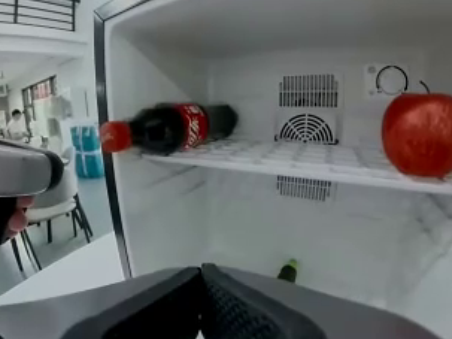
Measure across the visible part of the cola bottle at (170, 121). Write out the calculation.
Actual size: about 5.7 cm
Edge pixels: (170, 103), (170, 154)
Apparent size = 154 - 103 = 51 px
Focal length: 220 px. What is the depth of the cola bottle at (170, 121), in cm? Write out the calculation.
Distance = focal length * actual size / apparent size = 220 * 5.7 / 51 = 24.6 cm
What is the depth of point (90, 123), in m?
4.281
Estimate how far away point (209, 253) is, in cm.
45.3
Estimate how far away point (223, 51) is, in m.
0.328
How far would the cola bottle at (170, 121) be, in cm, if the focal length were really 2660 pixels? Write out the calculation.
Distance = focal length * actual size / apparent size = 2660 * 5.7 / 51 = 297.3 cm
